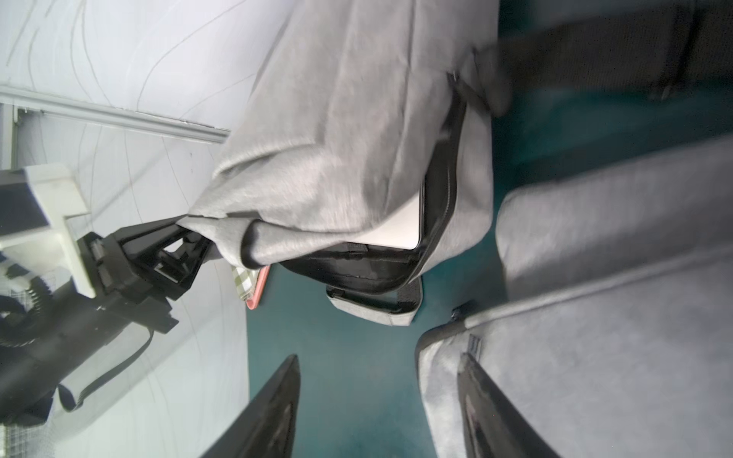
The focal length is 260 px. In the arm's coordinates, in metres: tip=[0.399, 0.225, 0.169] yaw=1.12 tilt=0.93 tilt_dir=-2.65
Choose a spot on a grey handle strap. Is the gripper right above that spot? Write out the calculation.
Grey handle strap: pixel (388, 313)
Going straight down, the gripper lands at: (487, 315)
Gap right in the picture: about -0.131 m
Gap up in the picture: about -0.035 m
Picture right, in the arm's axes = (cos(yaw), sin(yaw)) = (cos(1.12), sin(1.12)) = (0.436, 0.900)
Picture up, in the arm's axes = (-sin(yaw), cos(yaw)) = (-0.900, 0.436)
Move = gap right * picture right + gap up * picture up = -0.131 * (0.436, 0.900) + (-0.035) * (-0.900, 0.436) = (-0.026, -0.133) m
Goal = tip + move = (0.399, 0.225) + (-0.026, -0.133) = (0.373, 0.092) m
Distance to move = sqrt((-0.026)^2 + (-0.133)^2) = 0.136 m
Lined up (within 0.02 m)? 0.136 >= 0.02, so no
